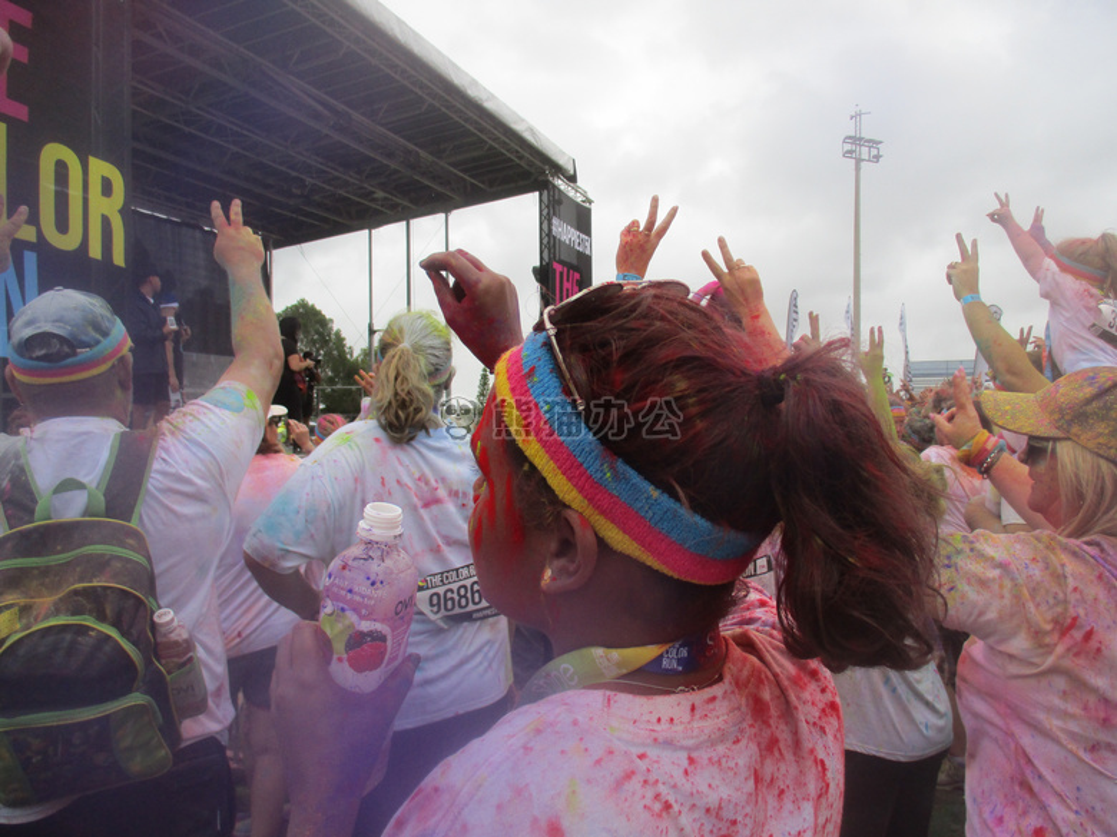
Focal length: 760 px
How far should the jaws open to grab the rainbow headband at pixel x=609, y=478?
42 mm.
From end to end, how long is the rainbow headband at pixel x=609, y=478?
197 mm.
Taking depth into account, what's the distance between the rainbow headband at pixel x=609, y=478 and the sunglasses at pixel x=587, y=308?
122 mm.
